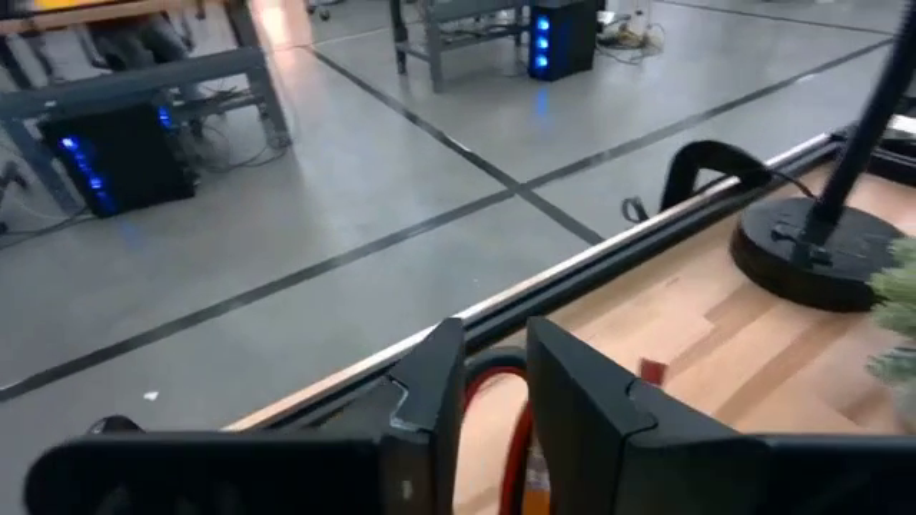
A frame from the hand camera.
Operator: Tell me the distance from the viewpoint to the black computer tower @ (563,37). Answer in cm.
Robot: About 313.5cm from the camera.
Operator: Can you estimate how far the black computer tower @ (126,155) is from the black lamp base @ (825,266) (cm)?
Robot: My estimate is 257.8cm.
